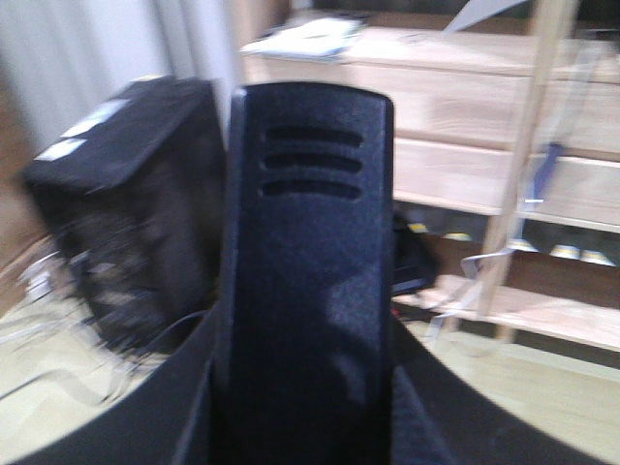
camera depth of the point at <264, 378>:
0.088 m
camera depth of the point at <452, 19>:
1.039 m
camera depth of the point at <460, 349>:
1.314 m
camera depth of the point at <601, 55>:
0.836 m
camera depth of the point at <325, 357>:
0.090 m
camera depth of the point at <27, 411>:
1.205 m
